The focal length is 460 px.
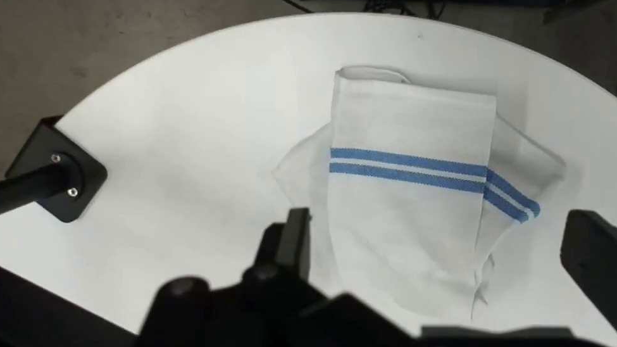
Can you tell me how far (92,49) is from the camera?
120.6 cm

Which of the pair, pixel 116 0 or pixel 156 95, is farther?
pixel 116 0

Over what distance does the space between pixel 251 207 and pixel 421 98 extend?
0.206 meters

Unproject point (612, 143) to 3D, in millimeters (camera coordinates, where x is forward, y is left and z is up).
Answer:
(418, -288, 29)

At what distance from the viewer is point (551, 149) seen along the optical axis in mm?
429

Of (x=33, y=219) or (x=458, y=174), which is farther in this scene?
(x=33, y=219)

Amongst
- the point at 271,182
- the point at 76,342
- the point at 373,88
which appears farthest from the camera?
the point at 271,182

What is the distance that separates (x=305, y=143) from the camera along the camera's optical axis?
18.36 inches

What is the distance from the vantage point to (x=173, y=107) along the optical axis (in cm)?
47.9

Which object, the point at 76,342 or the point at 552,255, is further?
the point at 552,255

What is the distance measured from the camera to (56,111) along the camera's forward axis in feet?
4.117

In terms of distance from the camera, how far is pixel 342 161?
1.506 feet

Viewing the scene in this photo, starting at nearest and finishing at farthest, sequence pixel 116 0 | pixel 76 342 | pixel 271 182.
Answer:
1. pixel 76 342
2. pixel 271 182
3. pixel 116 0

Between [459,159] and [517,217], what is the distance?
82mm

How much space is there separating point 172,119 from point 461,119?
0.937 feet

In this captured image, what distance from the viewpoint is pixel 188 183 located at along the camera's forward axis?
496 mm

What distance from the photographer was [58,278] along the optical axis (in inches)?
21.35

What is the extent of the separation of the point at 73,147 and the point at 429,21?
0.373 metres

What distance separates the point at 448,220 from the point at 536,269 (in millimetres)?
105

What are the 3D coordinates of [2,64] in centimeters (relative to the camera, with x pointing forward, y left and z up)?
(124.9, 77.0, 27.5)

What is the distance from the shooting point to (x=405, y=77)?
43.8 cm

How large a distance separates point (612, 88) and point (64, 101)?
1380 mm

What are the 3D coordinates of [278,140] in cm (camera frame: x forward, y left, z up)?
(47.0, 2.9, 3.3)
